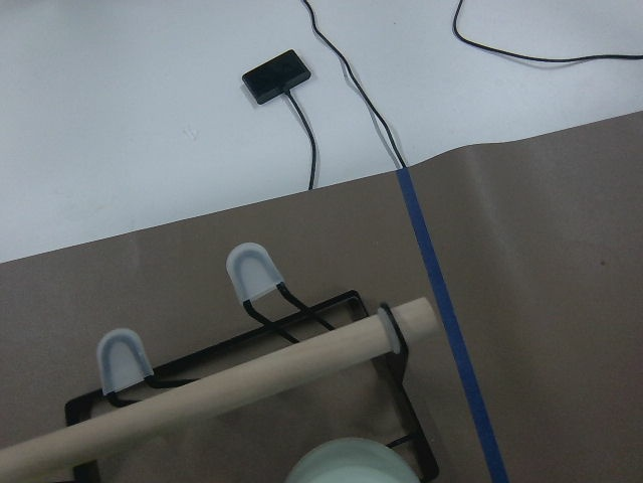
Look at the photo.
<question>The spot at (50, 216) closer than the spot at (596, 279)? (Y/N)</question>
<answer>N</answer>
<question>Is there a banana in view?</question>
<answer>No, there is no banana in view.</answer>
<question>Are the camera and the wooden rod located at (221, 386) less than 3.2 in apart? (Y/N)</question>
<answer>N</answer>
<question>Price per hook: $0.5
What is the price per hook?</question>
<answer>The price per hook is $0.5.</answer>
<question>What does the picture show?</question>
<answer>A wooden rod rests across a black wire frame with pale-tipped hooks on a brown surface, beside a strip of blue tape, with black cables and a small black box on a white surface beyond.</answer>
